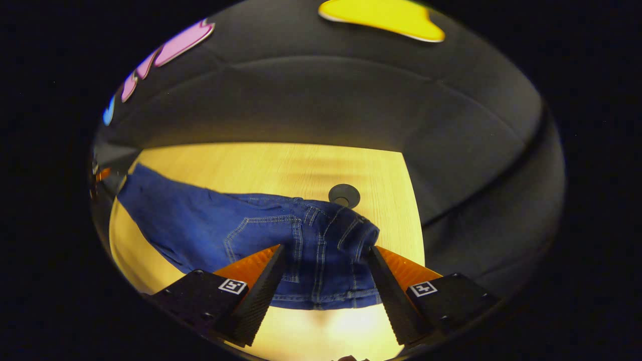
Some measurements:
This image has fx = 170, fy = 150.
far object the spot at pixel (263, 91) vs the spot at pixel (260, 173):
the spot at pixel (260, 173)
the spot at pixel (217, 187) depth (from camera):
0.339 m
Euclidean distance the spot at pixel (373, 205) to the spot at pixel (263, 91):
0.337 m
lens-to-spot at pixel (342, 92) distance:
0.208 m
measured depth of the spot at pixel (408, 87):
0.179 m
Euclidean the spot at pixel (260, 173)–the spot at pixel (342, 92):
0.275 m
